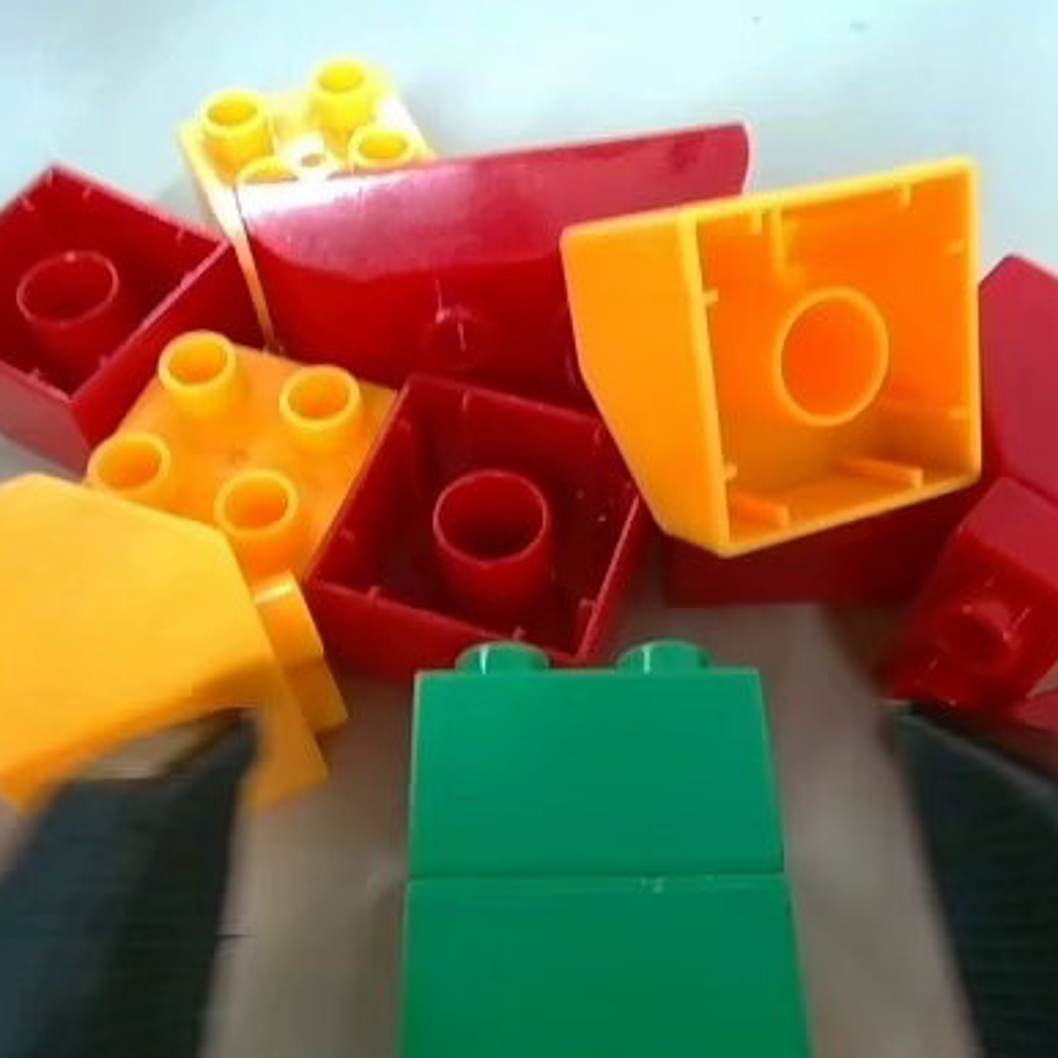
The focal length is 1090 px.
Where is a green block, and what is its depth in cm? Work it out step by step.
Position in the image: (576, 1010)
Edges: (400, 1013), (800, 1008)
Apparent span = sqrt((800 - 400)^2 + (1013 - 1008)^2) = 400 px
True span: about 3.2 cm
Distance from the camera = focal length * true span / apparent span = 1090 * 3.2 / 400 = 8.7 cm
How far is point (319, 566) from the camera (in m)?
0.114
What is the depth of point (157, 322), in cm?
12.8
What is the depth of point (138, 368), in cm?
12.9
